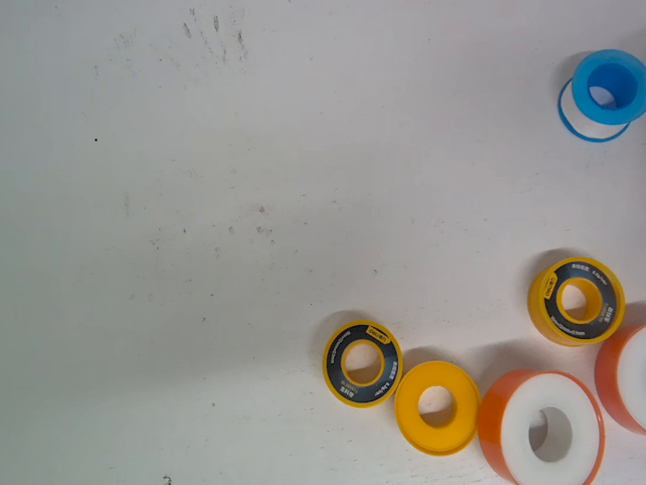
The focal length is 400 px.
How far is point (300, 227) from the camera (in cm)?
30.0
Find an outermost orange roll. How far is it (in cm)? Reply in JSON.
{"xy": [562, 449], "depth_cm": 24.3}
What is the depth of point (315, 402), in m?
0.280
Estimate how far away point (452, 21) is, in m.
0.317
